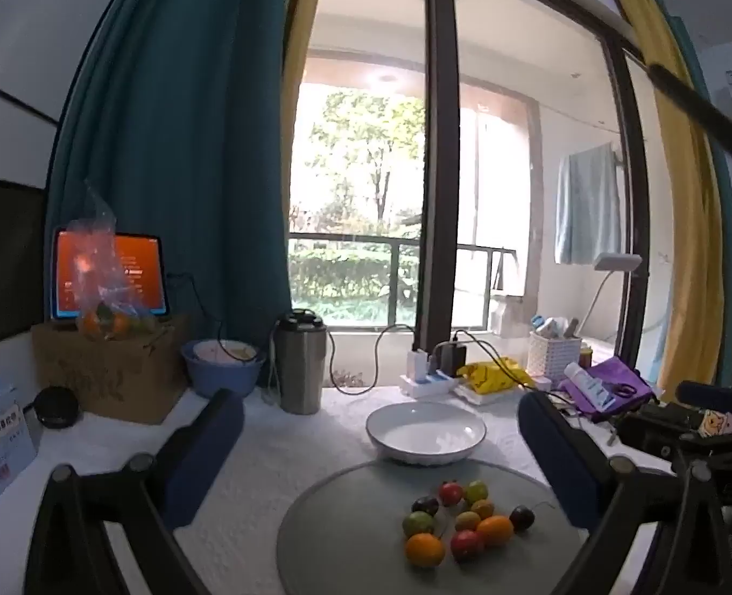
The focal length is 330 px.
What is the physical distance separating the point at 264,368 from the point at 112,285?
0.322m

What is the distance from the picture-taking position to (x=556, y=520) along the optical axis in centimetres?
25.4

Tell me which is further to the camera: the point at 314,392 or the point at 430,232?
the point at 430,232

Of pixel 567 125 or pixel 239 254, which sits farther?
pixel 567 125

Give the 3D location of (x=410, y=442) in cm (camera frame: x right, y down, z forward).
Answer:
(6.4, 21.3, 44.8)

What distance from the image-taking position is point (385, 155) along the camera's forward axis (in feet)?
2.702

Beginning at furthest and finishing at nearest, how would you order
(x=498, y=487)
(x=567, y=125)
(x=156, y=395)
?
(x=567, y=125)
(x=156, y=395)
(x=498, y=487)

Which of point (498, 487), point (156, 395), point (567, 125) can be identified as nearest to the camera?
point (498, 487)

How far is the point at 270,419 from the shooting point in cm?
50.1

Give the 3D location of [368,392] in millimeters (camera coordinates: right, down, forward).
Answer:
(4, 194, 654)

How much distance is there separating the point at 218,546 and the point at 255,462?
6.07 inches

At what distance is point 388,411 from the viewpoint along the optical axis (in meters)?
0.517

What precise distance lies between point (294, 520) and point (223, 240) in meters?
0.516

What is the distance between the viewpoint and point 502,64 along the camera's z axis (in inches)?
37.23

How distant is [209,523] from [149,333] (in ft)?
0.979

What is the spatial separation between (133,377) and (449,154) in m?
0.772

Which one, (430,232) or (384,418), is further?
(430,232)

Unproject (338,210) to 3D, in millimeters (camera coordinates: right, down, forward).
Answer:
(-74, -230, 850)

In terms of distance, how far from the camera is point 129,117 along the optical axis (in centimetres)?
46.7

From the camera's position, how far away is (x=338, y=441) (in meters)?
0.454

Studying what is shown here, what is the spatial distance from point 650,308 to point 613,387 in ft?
3.240

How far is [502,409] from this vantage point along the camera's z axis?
0.560 metres

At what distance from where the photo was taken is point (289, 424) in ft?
1.618
